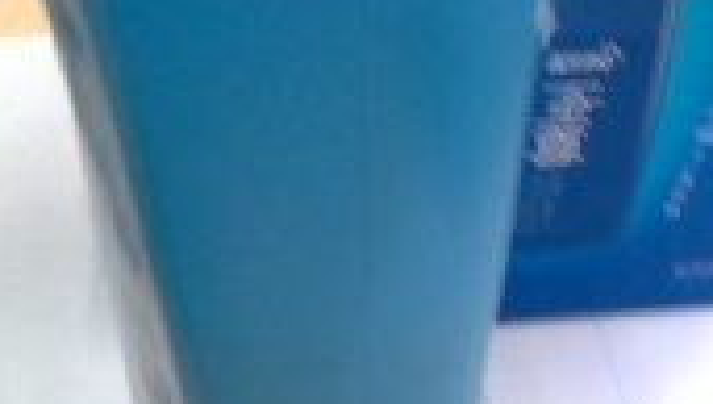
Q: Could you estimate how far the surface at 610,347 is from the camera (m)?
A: 0.37 m or so.
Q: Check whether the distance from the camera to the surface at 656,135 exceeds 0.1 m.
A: Yep.
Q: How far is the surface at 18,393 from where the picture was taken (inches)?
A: That's 13 in.
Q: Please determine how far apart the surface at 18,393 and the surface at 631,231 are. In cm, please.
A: Around 24 cm, point to point.
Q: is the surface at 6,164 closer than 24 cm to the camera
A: Nope.
